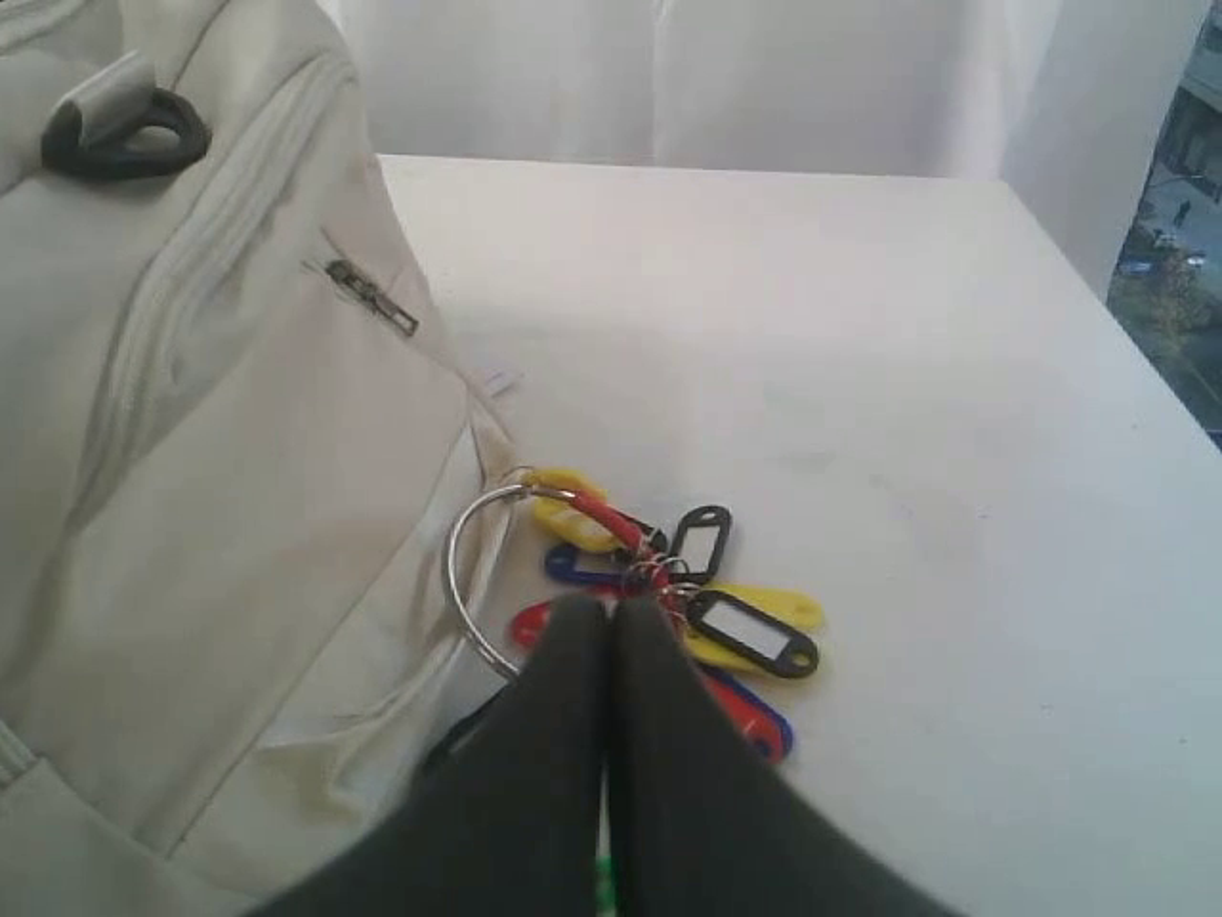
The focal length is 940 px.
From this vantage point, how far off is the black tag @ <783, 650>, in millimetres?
approx. 324 millimetres
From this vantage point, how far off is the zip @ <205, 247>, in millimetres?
approx. 216 millimetres
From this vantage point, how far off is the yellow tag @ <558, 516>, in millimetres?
approx. 368 millimetres
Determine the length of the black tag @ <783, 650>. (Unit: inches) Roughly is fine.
approx. 2 inches
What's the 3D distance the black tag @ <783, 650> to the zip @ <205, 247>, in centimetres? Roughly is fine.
approx. 22 centimetres
